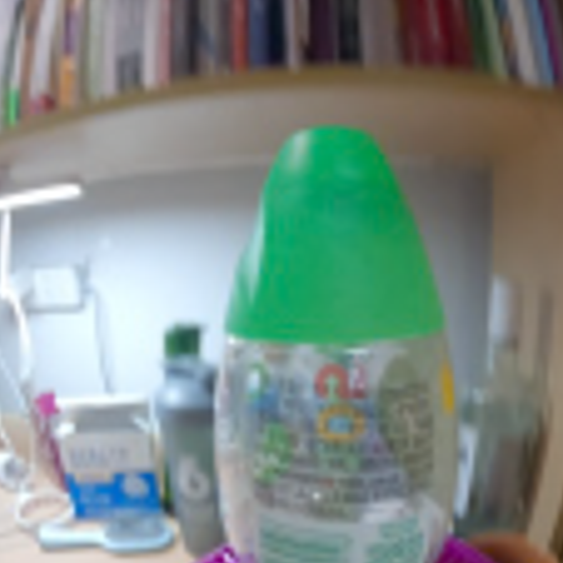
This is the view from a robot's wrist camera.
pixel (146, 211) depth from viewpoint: 0.707 meters.
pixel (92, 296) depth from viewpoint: 0.721 meters.
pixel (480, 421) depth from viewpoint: 0.345 meters.
